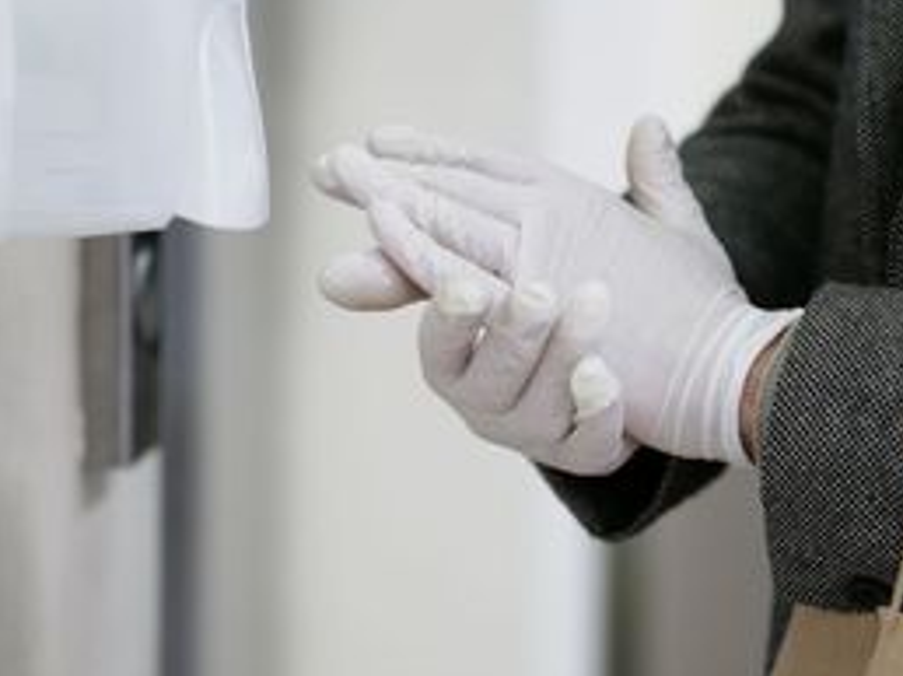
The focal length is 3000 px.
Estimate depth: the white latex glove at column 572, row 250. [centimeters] 133.4 centimeters
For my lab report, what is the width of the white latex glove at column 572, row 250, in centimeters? 8.5 centimeters
